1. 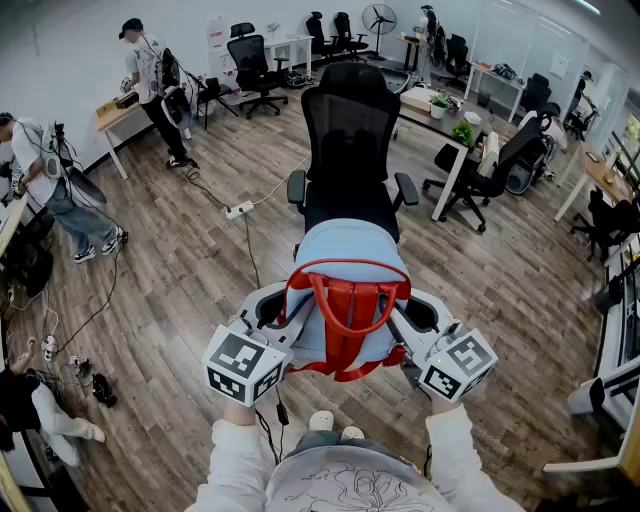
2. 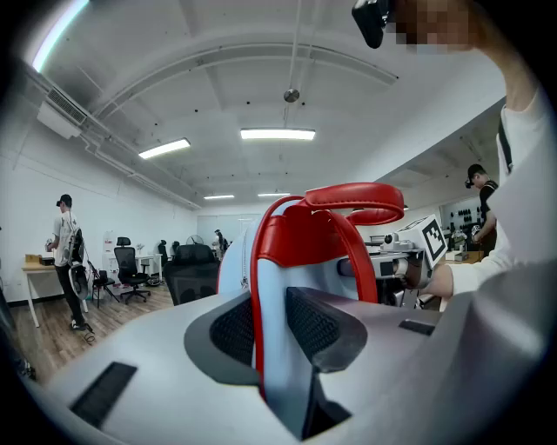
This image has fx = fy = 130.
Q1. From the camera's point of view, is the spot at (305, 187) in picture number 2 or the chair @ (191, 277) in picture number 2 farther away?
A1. The spot at (305, 187) in picture number 2, I'd say.

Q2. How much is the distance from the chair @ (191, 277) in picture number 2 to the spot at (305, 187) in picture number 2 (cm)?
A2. I get 577 centimetres.

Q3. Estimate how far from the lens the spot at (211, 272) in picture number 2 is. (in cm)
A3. 112 centimetres.

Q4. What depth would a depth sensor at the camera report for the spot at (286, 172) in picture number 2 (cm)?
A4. It's about 508 centimetres away.

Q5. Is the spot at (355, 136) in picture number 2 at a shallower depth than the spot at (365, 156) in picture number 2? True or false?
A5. true

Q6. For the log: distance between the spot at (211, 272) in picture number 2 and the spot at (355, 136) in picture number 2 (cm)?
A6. roughly 427 centimetres

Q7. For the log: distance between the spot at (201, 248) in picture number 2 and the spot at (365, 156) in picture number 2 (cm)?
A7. They're about 480 centimetres apart.

